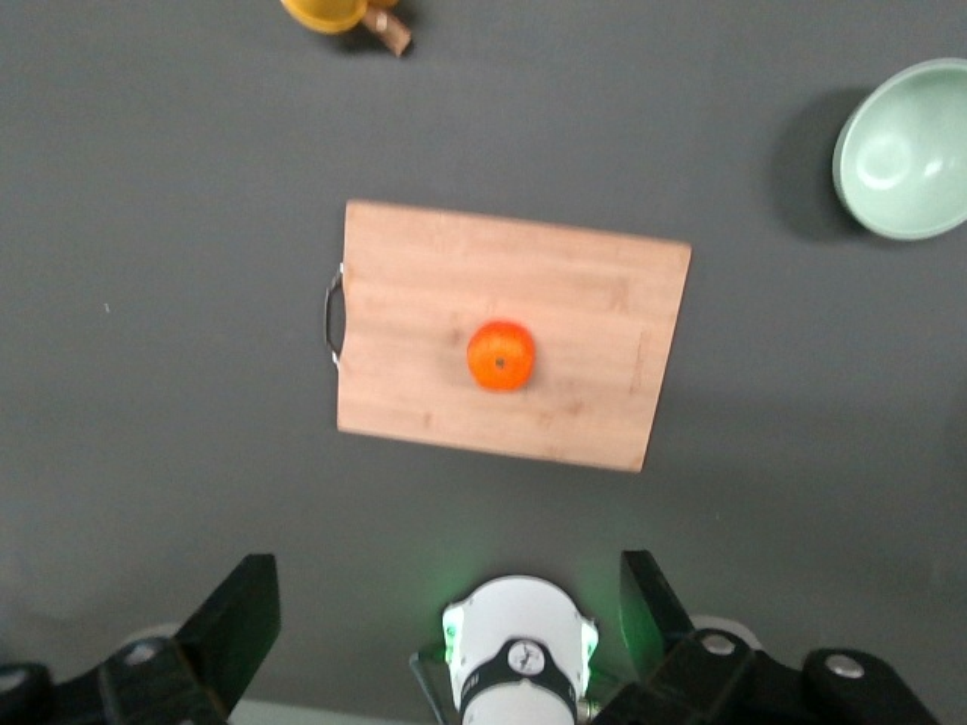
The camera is 57.8 cm above the tabletop.
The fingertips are 44.0 cm off the tabletop.
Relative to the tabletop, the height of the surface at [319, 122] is 0.0 cm.
